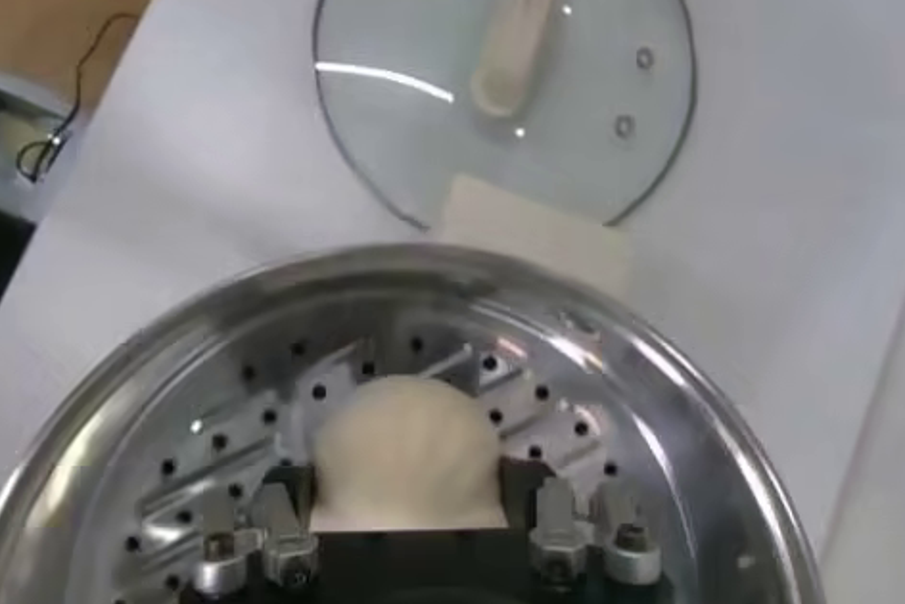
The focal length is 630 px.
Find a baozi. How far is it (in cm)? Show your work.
Pixel: (405, 447)
Opposite edges: (316, 455), (501, 451)
Size in the image = sqrt((501 - 316)^2 + (455 - 451)^2) = 185 px
Physical size ≈ 6.9 cm
Distance = focal length * physical size / size in the image = 630 * 6.9 / 185 = 23.5 cm
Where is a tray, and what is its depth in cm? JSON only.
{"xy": [167, 528], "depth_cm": 28.3}
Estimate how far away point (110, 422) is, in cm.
25.1
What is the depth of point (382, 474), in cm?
22.6
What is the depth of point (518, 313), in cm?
26.8
